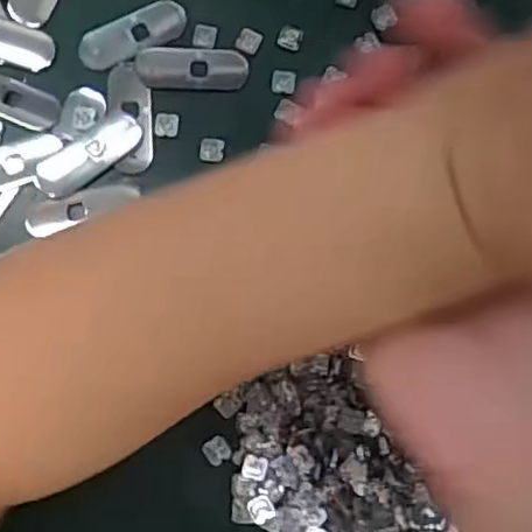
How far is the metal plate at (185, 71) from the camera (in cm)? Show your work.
Endpoints: (134, 67), (249, 71)
Real size ≈ 5.1 cm
Size in the image = √((249 - 134)² + (71 - 67)²) = 115 px
Focal length ≈ 730 px
Depth = focal length × real size / size in the image = 730 × 5.1 / 115 = 32.4 cm
